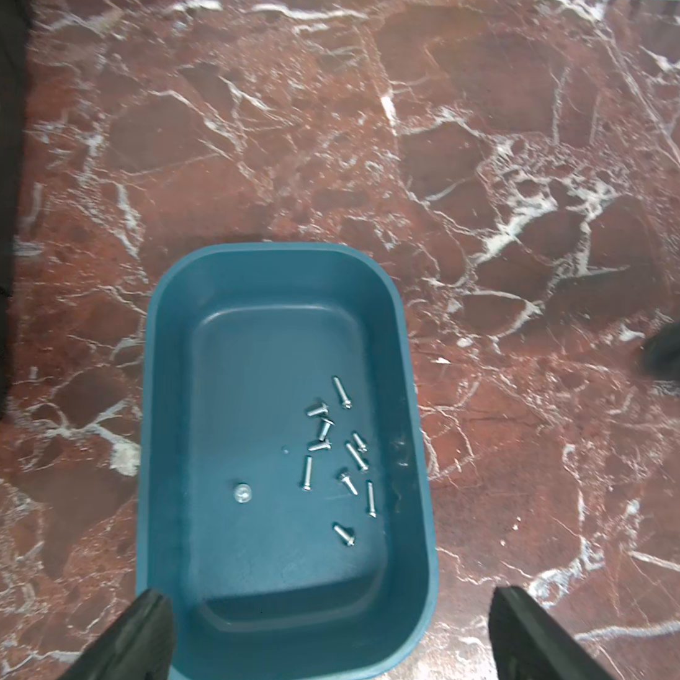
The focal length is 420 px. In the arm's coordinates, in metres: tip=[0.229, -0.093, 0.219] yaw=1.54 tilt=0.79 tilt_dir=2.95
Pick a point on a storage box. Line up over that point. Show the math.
Storage box: pixel (252, 358)
Spot straight below the gripper: (281, 542)
Offset right in the picture ≈ -0.027 m
Offset up in the picture ≈ 0.125 m
Picture right, in the arm's axes = (cos(yaw), sin(yaw)) = (cos(1.54), sin(1.54)) = (0.031, 1.000)
Picture up, in the arm's axes = (-sin(yaw), cos(yaw)) = (-1.000, 0.031)
Move = offset right × picture right + offset up × picture up = -0.027 × (0.031, 1.000) + 0.125 × (-1.000, 0.031) = (-0.126, -0.023) m
New position = tip + move = (0.229, -0.093) + (-0.126, -0.023) = (0.103, -0.116) m
Length of the move = √((-0.126)² + (-0.023)²) = 0.128 m
Lined up to begin with (within 0.02 m)? 0.128 ≥ 0.02, so no
